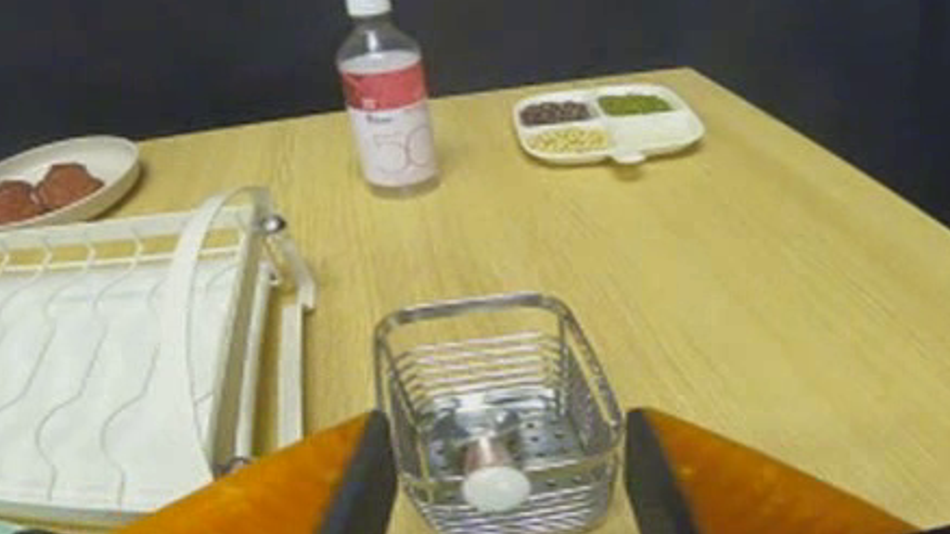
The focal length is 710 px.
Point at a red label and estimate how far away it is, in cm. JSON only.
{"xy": [387, 90], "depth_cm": 47.6}
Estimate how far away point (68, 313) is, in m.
0.400
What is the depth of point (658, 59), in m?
0.758
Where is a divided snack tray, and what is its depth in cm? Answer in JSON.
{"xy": [599, 133], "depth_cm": 57.5}
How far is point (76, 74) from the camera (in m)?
0.663
